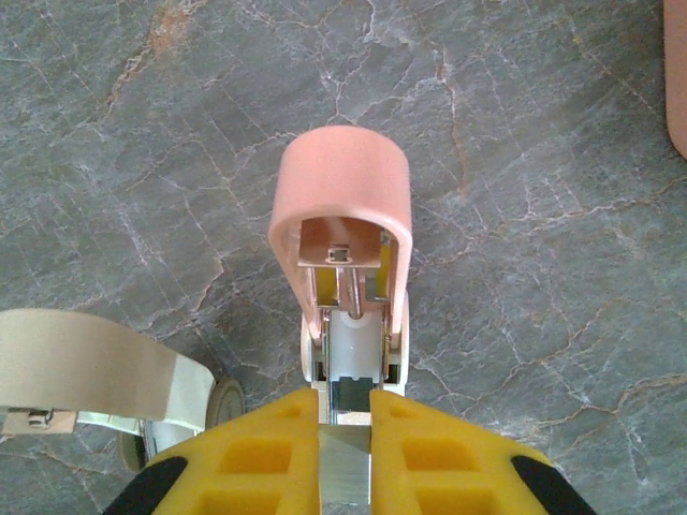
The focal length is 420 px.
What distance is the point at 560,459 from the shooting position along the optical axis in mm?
127

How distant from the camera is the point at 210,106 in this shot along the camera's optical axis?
0.128 m

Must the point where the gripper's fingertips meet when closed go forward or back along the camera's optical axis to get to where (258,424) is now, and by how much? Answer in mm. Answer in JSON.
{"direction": "back", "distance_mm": 19}

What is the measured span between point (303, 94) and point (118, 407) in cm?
9.5

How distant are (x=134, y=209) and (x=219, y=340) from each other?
0.050 m

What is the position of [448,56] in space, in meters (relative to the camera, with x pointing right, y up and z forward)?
(0.029, 0.058, 0.122)

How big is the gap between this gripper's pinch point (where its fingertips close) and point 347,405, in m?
0.017

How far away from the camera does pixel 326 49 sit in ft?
0.408

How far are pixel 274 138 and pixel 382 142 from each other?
7.2cm

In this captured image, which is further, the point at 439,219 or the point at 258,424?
the point at 439,219

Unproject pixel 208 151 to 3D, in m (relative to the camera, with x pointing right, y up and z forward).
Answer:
(-0.043, 0.032, 0.129)

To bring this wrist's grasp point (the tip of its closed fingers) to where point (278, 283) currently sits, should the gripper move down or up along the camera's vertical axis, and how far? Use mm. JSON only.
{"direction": "up", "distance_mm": 26}

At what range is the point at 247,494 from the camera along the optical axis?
58 millimetres

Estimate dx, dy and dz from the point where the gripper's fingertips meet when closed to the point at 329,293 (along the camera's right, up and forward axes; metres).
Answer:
(-0.005, 0.026, 0.002)

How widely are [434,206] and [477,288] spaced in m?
0.028

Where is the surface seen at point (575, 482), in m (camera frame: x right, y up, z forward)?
(0.070, -0.070, 0.127)

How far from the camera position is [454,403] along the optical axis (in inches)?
5.06

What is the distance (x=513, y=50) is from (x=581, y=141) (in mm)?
33

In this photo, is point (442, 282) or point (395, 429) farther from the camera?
point (442, 282)

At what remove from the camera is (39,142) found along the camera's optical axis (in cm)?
13.4

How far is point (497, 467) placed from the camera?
0.061 m

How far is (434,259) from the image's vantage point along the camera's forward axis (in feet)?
0.413

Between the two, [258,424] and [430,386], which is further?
[430,386]

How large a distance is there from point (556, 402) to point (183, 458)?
0.357 ft

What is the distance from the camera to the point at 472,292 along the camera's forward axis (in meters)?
0.126
